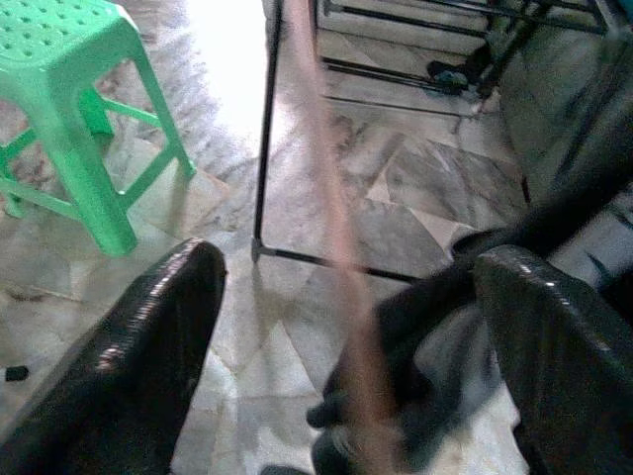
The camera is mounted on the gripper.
### what's the real distance the spot at x=508, y=355 to the spot at x=172, y=428
Round it.
0.07 meters

### Identify the one closer to the camera: the spot at x=508, y=355 or the spot at x=39, y=166.
The spot at x=508, y=355

### quick q: the spot at x=172, y=428 farther from cam than the spot at x=78, y=145? Return a boolean.
False

### Please compute the straight-line distance between the spot at x=170, y=303 and the spot at x=78, y=145. Round it.
0.73 meters

### If I'm looking through this camera, how far away is the spot at x=181, y=412? Round it.
0.08 meters

### Estimate the distance between the camera and the spot at x=170, y=303. Round it.
0.07 meters

### Determine whether the spot at x=524, y=397 is positioned at a distance of less than 0.2 meters from the camera. Return a boolean.
True

